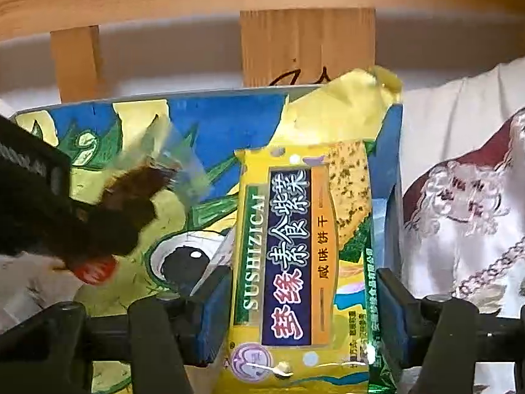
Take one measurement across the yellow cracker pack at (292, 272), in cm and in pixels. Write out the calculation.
True size: about 4.1 cm
Endpoints: (233, 272), (373, 272)
Size in pixels = 373 - 233 = 140 px
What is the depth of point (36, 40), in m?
0.395
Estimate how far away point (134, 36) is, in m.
0.402
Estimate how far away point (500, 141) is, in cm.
26.2
